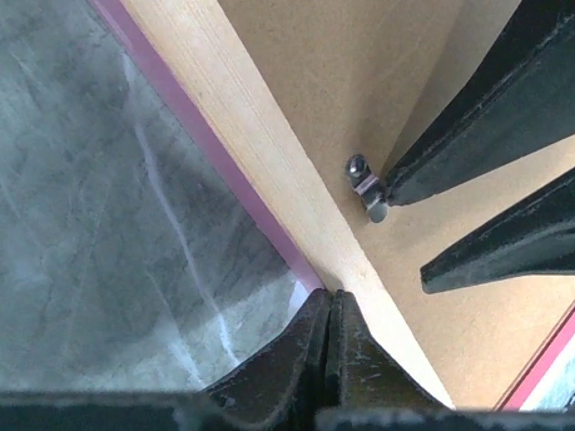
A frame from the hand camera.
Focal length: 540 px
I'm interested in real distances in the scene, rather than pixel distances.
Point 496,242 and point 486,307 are 4.4 in apart.
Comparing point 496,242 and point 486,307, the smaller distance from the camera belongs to point 496,242.
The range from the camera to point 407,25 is 5.7 in.
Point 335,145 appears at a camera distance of 5.7 in.
